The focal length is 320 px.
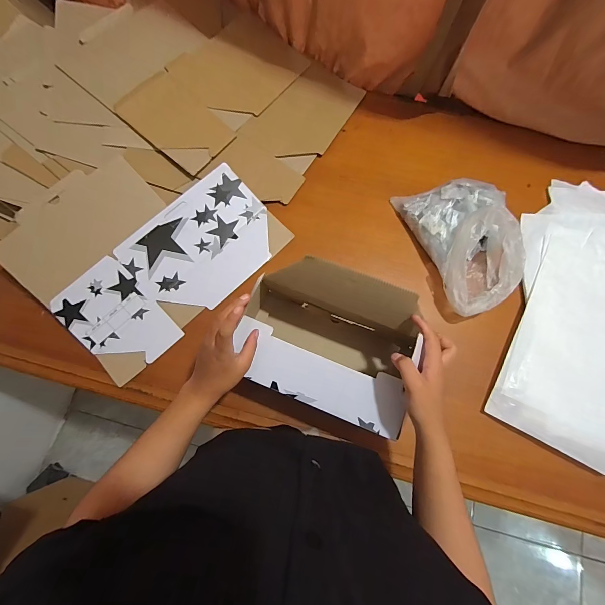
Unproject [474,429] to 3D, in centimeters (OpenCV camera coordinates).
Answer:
(29.5, 21.8, 54.2)

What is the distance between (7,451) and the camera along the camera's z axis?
1124 mm

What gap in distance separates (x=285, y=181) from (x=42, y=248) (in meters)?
0.464

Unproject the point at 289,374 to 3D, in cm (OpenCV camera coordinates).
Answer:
(-1.9, 10.5, 46.1)

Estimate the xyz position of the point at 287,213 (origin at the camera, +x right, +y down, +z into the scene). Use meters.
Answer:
(-0.030, -0.182, 0.649)

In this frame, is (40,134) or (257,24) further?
(257,24)

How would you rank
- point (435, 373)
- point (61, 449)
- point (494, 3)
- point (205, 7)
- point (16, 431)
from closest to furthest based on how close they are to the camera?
point (435, 373), point (494, 3), point (205, 7), point (16, 431), point (61, 449)

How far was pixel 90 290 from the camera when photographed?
1.892 feet

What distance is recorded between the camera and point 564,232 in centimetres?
60.9

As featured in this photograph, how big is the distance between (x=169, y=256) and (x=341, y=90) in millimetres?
542

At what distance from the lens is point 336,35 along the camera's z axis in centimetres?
63.9

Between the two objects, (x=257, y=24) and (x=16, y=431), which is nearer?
(x=257, y=24)

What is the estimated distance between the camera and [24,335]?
72.2 cm

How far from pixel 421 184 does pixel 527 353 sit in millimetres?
387

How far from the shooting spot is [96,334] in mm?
577

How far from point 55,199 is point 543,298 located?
904mm

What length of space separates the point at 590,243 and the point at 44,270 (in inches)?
40.32

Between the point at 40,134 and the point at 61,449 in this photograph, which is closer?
the point at 40,134

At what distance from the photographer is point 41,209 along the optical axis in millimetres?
559

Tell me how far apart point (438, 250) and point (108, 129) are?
0.651 m

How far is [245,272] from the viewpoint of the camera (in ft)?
2.018

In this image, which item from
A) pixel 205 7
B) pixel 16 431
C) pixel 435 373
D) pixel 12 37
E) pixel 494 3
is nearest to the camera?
pixel 435 373

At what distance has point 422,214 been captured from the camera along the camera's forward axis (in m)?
0.604
